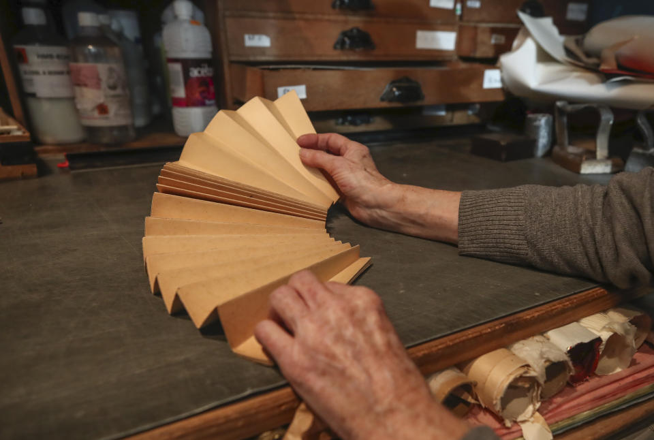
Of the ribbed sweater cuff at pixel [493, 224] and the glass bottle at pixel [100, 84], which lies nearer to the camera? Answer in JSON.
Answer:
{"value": "ribbed sweater cuff"}
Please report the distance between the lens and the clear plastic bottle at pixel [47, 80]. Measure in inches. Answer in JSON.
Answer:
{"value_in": 35.0}
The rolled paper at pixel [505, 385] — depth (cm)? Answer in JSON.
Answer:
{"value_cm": 50.0}
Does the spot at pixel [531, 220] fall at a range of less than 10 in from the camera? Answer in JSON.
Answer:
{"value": false}
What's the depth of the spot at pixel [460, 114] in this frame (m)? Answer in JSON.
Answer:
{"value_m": 1.197}
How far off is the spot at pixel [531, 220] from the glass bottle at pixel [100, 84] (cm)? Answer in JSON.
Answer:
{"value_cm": 74.9}
